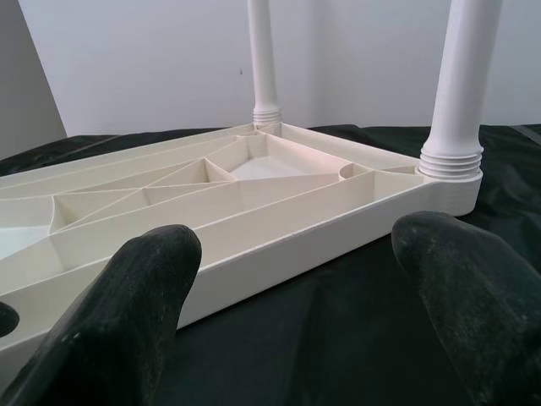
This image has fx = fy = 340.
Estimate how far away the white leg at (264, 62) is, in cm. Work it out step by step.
Actual size ≈ 3.1 cm
Edges: (252, 63), (273, 62)
Size in pixels = √((273 − 252)² + (63 − 62)²) = 21 px
Depth = focal length × actual size ÷ size in pixels = 340 × 3.1 ÷ 21 = 50.2 cm
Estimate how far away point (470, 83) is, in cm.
25.4
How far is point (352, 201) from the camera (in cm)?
30.0
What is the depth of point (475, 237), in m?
0.075
